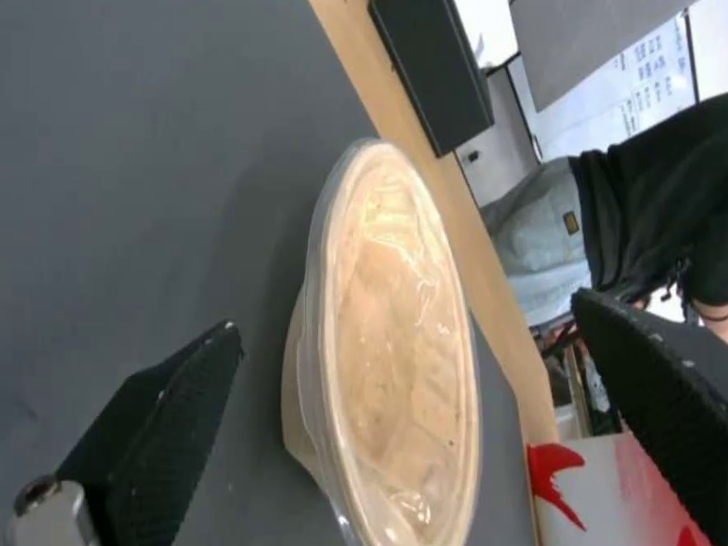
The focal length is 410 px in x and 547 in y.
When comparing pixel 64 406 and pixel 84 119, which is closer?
pixel 64 406

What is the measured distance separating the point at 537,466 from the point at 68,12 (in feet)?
2.151

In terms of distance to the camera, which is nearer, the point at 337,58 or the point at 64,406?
the point at 64,406

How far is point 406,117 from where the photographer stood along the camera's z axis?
526 millimetres

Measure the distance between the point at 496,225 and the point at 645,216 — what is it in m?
0.408

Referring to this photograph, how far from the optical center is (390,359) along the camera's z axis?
25.7 cm

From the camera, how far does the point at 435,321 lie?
27.7 centimetres

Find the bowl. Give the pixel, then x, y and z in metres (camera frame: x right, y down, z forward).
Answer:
(385, 350), at (0.014, 0.037, 0.256)

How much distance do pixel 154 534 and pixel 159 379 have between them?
0.079 feet

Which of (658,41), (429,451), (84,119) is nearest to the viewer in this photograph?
(84,119)

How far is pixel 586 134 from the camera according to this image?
94.42 inches

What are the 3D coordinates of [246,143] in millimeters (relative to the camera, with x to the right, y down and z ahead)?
(-68, -56, 234)

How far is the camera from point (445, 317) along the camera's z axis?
280mm

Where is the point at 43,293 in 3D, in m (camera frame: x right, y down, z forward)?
(-0.101, 0.005, 0.127)

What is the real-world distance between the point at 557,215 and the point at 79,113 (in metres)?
1.235

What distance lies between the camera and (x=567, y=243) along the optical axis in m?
1.167

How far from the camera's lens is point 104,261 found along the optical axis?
147 millimetres

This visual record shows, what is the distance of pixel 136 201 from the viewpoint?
0.164m
